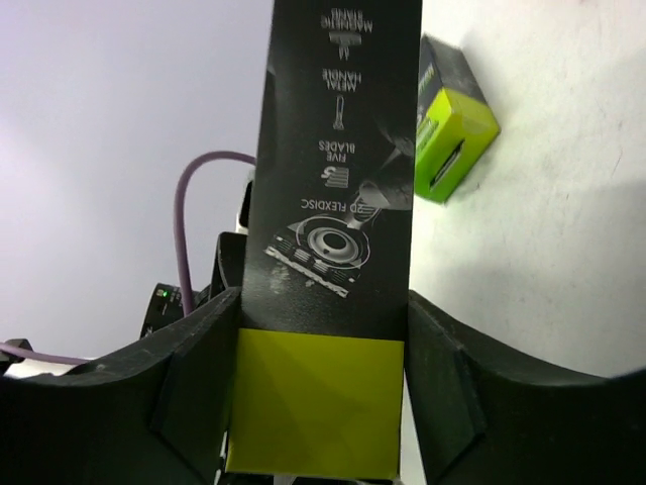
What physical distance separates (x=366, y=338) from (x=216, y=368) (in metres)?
0.046

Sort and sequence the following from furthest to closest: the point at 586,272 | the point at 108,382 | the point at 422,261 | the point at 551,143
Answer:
the point at 422,261, the point at 551,143, the point at 586,272, the point at 108,382

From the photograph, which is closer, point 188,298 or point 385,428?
point 385,428

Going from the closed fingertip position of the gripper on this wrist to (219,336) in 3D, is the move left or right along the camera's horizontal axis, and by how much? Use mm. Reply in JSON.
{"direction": "left", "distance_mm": 26}

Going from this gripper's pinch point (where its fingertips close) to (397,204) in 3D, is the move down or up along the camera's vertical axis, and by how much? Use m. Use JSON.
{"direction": "up", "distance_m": 0.031}

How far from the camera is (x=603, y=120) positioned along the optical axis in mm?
267

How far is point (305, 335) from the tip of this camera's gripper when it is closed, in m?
0.026

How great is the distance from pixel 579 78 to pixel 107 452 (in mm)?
364

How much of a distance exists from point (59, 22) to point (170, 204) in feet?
1.149

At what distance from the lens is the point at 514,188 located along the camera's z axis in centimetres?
33.4

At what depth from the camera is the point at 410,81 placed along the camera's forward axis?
13.6cm

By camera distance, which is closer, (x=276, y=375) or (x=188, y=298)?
(x=276, y=375)

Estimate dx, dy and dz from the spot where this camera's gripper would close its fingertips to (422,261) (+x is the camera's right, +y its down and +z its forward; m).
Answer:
(0.116, 0.004, 0.296)

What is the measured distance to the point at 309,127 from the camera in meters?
0.135

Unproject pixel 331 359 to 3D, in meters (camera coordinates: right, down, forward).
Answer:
(0.003, 0.037, 0.125)

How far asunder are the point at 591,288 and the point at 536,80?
0.198 metres

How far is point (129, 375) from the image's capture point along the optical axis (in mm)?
70

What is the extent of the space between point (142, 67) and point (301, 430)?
0.753m

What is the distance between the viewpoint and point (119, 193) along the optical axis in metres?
0.698

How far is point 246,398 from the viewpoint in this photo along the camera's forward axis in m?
0.124

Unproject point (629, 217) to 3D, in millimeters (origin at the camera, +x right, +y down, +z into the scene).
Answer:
(183, -14, 233)

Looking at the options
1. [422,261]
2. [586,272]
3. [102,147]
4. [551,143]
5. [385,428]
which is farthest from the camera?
[102,147]

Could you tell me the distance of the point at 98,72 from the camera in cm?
68.2

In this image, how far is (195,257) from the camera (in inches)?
29.01

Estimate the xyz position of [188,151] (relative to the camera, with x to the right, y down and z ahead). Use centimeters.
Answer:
(-24.4, -16.5, 72.7)

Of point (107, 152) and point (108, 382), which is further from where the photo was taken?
point (107, 152)
